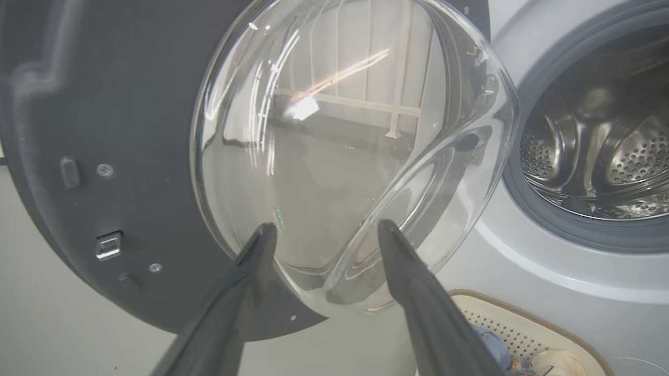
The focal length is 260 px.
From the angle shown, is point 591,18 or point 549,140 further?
point 549,140

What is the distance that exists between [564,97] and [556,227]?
1.116ft

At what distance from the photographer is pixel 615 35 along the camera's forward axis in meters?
0.271

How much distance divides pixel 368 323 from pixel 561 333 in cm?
34.5

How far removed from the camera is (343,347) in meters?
0.518

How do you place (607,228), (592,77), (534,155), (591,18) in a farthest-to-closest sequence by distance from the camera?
(534,155) → (592,77) → (607,228) → (591,18)

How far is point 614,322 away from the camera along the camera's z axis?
378 millimetres

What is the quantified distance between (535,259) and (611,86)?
401 millimetres

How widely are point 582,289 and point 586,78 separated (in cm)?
42.4

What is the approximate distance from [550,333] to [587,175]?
39.1 cm

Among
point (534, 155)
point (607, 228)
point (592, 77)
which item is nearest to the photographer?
point (607, 228)

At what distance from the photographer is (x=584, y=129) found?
0.553 m

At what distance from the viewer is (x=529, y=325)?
0.444 m

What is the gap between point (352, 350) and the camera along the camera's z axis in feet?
1.685

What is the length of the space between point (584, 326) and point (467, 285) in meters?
0.187

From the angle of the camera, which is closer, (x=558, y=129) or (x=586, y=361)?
(x=586, y=361)

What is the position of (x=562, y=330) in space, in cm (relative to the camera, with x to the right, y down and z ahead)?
(39.4, 25.5, 42.7)

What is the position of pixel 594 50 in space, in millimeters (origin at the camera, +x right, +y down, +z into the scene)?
(309, -159, 289)

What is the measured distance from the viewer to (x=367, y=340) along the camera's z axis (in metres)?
0.531

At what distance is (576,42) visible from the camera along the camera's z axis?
290mm

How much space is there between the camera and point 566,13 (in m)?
0.280

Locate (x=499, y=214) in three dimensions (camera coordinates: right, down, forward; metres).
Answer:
(0.278, 0.053, 0.431)

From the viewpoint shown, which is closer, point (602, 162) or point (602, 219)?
point (602, 219)
